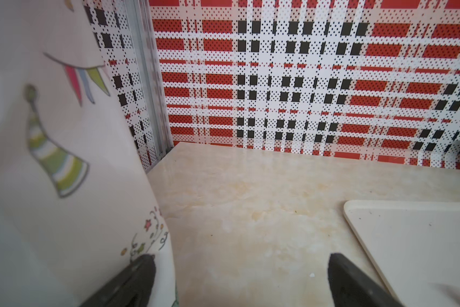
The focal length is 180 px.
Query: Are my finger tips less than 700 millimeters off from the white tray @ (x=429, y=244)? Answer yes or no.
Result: yes
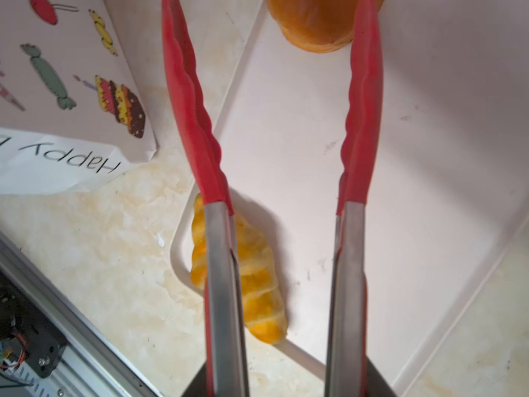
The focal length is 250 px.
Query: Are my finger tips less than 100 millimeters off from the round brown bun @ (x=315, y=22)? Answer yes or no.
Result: no
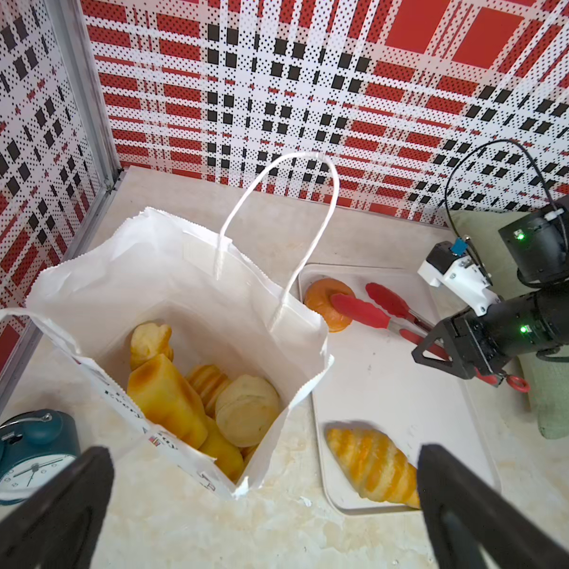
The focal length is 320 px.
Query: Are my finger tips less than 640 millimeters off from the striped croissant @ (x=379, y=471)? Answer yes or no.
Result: yes
